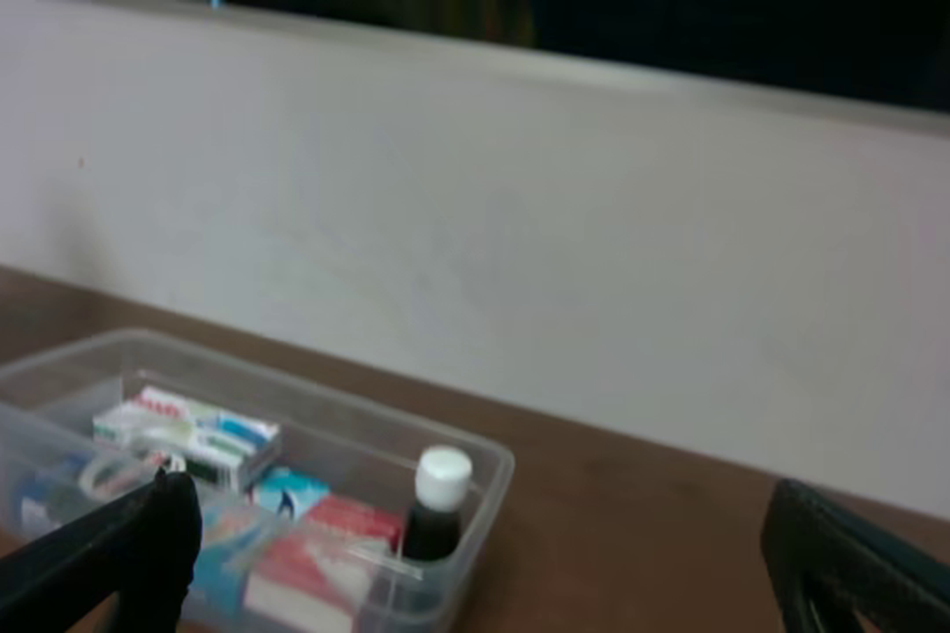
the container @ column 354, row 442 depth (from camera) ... 39.9 centimeters
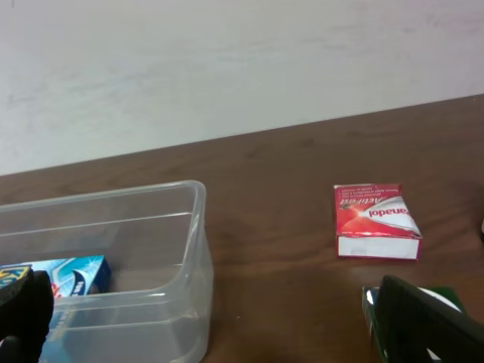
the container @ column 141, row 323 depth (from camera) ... 21.0 centimeters
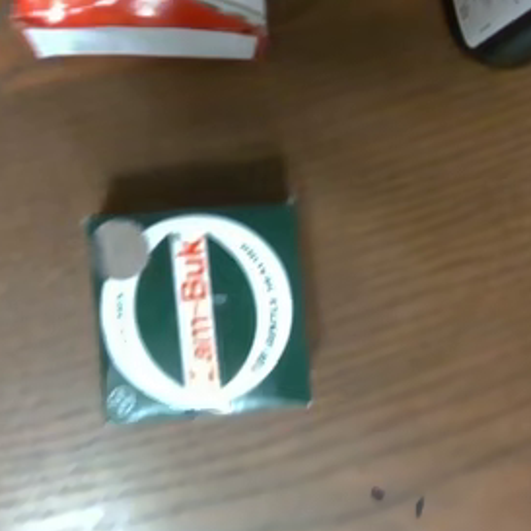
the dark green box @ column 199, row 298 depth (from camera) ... 18.5 centimeters
